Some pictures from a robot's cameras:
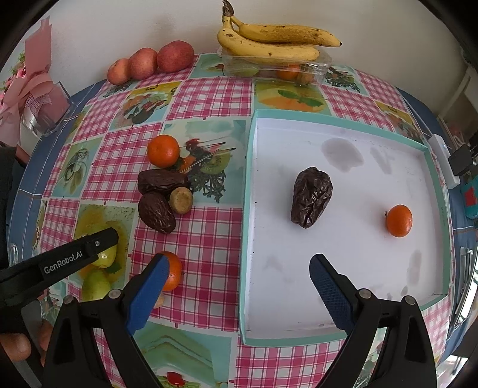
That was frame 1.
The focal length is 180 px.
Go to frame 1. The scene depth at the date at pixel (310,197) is 15.4 cm.
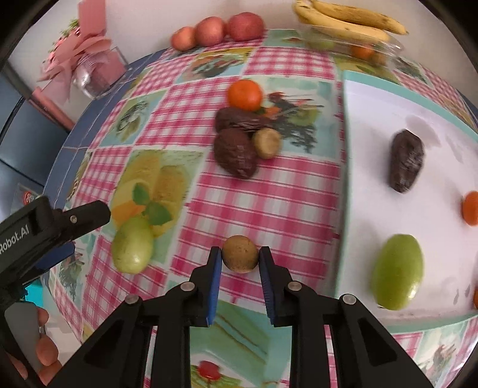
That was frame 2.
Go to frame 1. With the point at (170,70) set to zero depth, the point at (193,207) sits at -9.4 cm.
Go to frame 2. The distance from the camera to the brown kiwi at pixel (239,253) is 11.5 cm.
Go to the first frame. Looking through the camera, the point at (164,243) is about 17.9 cm away.
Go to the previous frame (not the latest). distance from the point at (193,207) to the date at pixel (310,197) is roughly 11.8 cm
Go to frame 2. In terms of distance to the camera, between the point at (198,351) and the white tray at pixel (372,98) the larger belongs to the white tray at pixel (372,98).
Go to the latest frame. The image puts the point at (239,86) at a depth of 15.9 cm.
